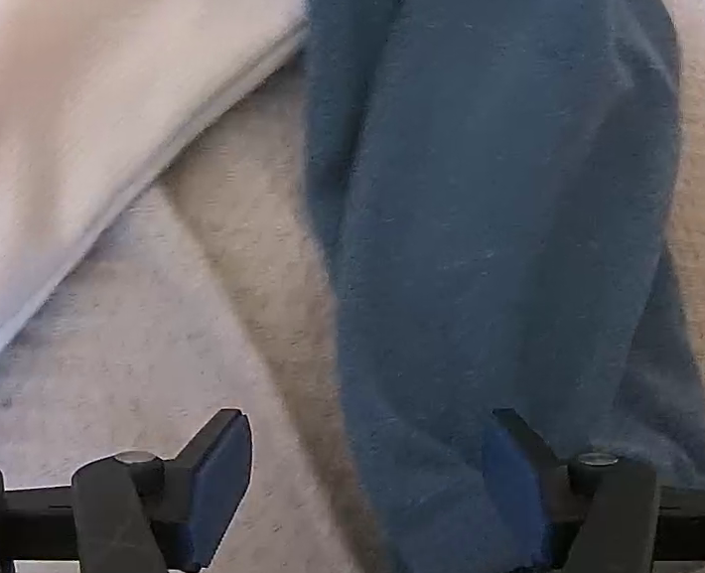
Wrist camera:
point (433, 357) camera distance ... 19.7 cm.
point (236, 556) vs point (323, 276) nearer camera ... Point (236, 556).
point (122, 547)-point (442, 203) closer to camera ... Point (122, 547).
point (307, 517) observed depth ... 20.1 cm.
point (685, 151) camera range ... 28.0 cm.
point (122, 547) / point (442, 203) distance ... 14.6 cm.
